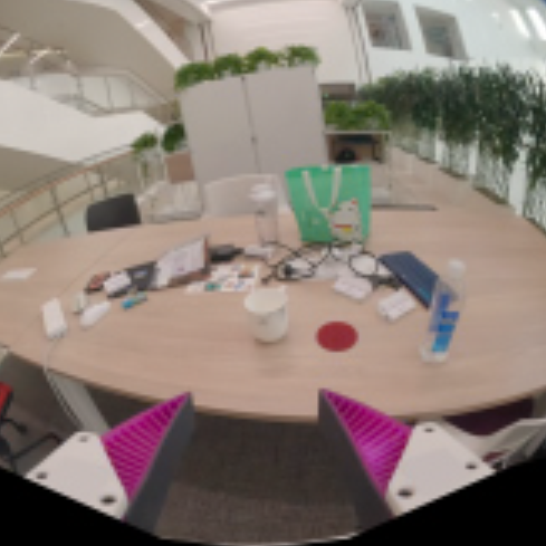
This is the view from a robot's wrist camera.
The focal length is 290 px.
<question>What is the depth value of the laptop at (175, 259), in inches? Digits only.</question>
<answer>39.6</answer>
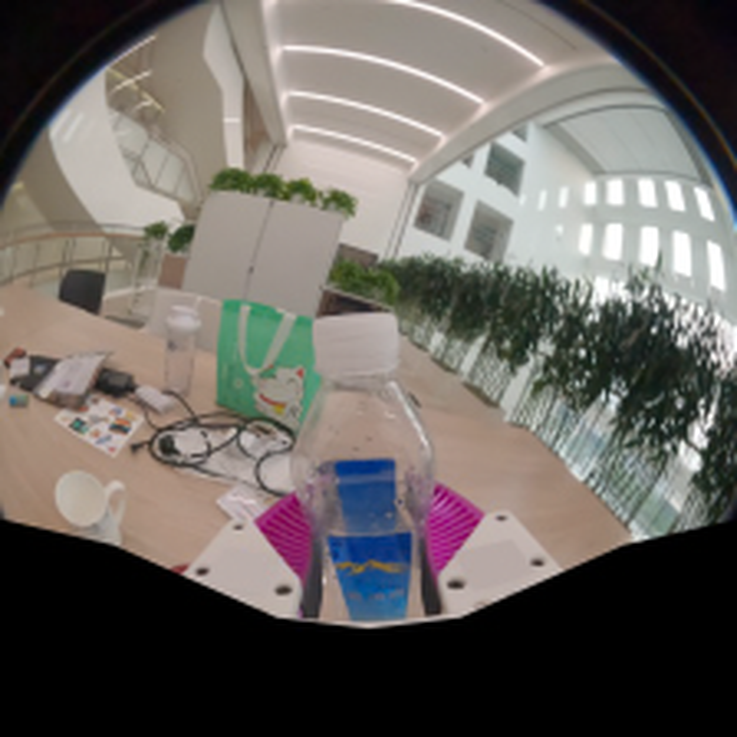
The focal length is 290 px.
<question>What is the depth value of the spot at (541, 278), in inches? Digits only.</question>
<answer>91.9</answer>
